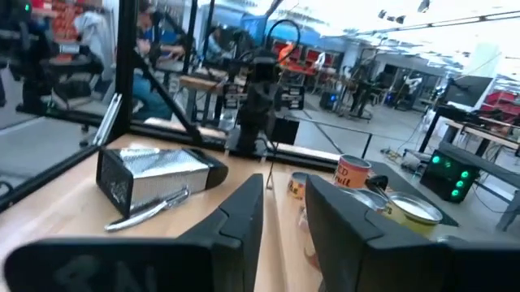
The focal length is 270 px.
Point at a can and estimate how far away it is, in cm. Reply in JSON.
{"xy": [351, 174], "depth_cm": 52.0}
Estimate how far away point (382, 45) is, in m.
4.708
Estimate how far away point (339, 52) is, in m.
4.798
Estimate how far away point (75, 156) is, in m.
0.564
